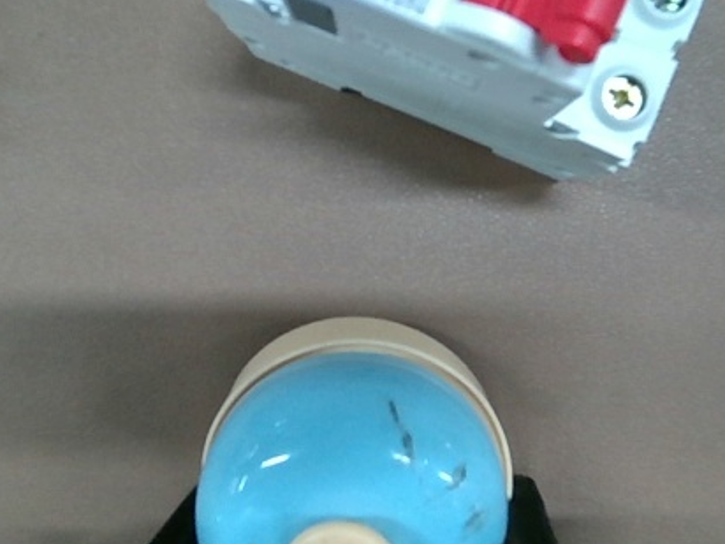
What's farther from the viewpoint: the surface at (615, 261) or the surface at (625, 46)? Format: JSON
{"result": "surface at (615, 261)"}

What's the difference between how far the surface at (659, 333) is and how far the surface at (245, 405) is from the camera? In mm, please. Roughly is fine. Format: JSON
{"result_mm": 22}

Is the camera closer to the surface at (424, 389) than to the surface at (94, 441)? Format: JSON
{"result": true}

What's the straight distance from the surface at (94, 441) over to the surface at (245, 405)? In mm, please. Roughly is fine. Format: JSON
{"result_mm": 49}

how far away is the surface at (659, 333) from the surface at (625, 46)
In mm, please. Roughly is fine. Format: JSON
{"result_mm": 70}

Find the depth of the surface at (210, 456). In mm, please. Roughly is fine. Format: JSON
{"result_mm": 126}

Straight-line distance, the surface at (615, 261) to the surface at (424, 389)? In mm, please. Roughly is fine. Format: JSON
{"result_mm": 56}

